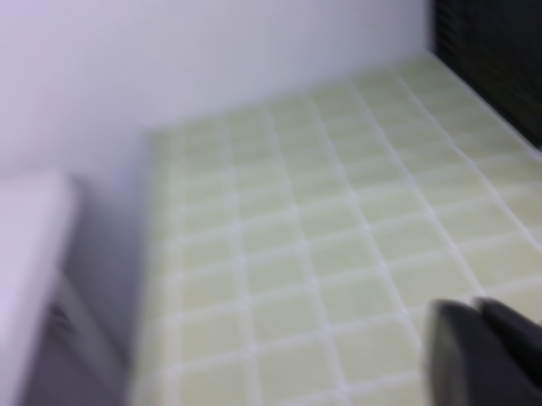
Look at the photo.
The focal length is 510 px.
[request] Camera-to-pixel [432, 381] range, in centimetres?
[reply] 11.5
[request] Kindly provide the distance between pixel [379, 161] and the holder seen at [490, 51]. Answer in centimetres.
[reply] 14.0
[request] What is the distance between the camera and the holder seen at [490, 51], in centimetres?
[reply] 45.8
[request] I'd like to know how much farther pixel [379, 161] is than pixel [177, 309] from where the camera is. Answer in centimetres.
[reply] 8.3
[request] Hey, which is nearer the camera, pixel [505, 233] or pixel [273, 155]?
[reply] pixel [505, 233]
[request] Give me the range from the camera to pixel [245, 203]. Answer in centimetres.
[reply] 44.3
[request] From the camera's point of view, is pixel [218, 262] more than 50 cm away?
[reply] nope
